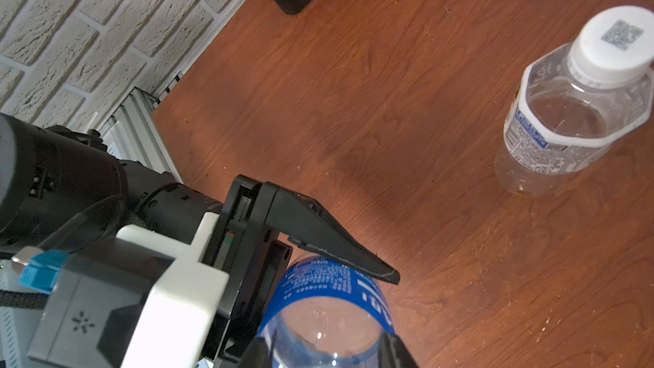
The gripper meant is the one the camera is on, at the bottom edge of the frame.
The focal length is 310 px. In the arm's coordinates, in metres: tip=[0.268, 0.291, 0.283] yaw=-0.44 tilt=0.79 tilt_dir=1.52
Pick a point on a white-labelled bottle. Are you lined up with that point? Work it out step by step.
White-labelled bottle: at (571, 116)
Where the gripper would land if lowered vertically: (418, 291)
Gap right in the image ≈ 0.104 m
Gap up in the image ≈ 0.100 m
Image right, in the arm's axes = (cos(yaw), sin(yaw)) = (cos(-0.44), sin(-0.44)) = (0.905, -0.426)
Image up, in the arm's axes = (-sin(yaw), cos(yaw)) = (0.426, 0.905)
Move = gap right * image right + gap up * image up = 0.104 * (0.905, -0.426) + 0.100 * (0.426, 0.905) = (0.137, 0.046) m
Goal = tip + move = (0.268, 0.291) + (0.137, 0.046) = (0.405, 0.337) m
Distance to move = sqrt(0.137^2 + 0.046^2) = 0.145 m
Lined up (within 0.02 m)? 0.145 >= 0.02, so no
